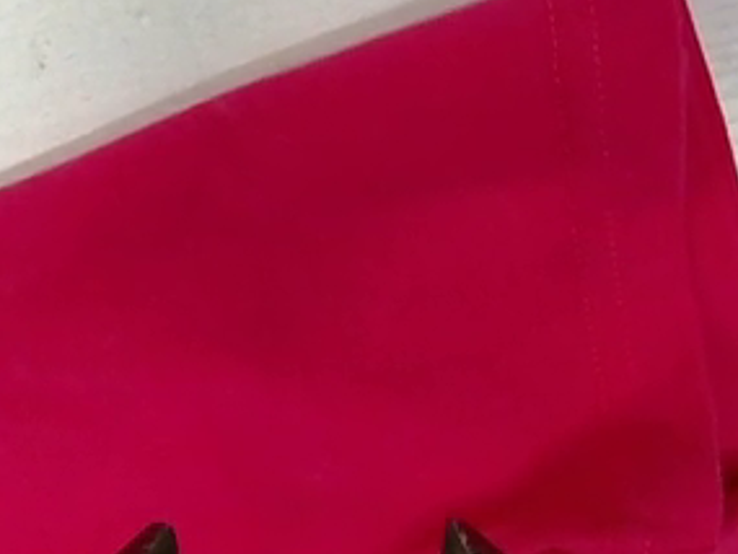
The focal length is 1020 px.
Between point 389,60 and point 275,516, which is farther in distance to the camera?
point 275,516

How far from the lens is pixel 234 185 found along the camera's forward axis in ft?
0.690

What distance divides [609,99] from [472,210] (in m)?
0.034

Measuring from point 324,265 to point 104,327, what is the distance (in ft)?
0.166

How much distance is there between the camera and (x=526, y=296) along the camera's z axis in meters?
0.217

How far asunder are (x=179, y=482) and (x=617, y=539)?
10.3 centimetres

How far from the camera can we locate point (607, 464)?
0.228 m

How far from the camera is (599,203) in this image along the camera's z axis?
0.688 ft

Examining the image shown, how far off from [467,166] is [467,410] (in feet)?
0.179

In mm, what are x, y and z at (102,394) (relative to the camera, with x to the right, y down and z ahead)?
(-60, 27, 227)

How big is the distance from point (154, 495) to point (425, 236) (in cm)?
9.0

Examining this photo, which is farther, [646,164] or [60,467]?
[60,467]

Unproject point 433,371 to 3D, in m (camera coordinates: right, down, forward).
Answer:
(0.014, 0.021, 0.224)

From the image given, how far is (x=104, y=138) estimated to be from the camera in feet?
0.682

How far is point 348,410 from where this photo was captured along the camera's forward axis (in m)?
0.227

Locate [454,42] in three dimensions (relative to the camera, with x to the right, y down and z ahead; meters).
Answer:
(0.016, -0.044, 0.200)

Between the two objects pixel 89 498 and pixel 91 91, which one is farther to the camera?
pixel 89 498

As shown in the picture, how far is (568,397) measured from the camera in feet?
0.735

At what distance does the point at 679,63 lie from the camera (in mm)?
199

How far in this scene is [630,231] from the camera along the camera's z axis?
0.695 feet

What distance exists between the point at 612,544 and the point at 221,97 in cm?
13.4
